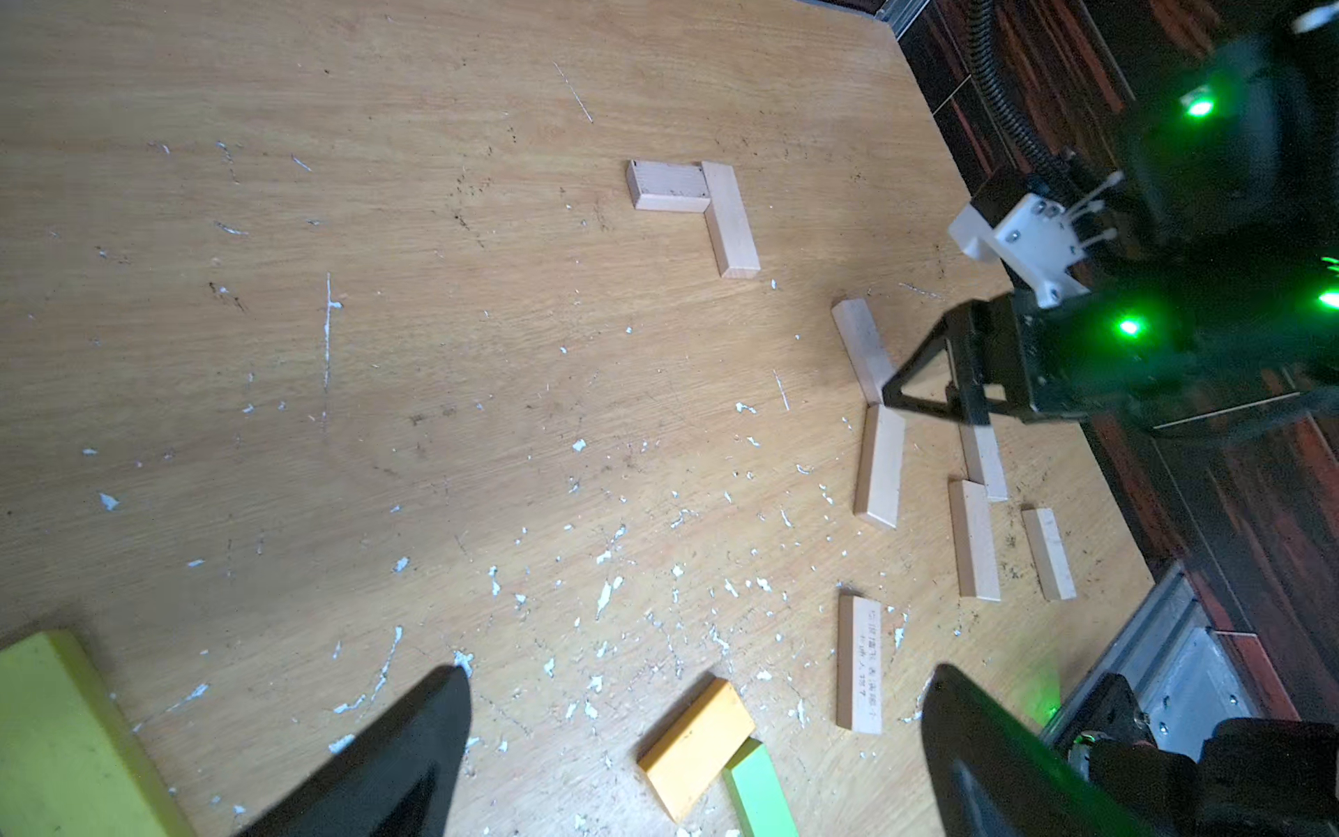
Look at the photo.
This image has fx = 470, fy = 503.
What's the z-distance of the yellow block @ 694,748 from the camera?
Roughly 24.6 cm
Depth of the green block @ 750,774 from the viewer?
Roughly 25.7 cm
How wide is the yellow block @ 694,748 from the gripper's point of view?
Roughly 3.3 cm
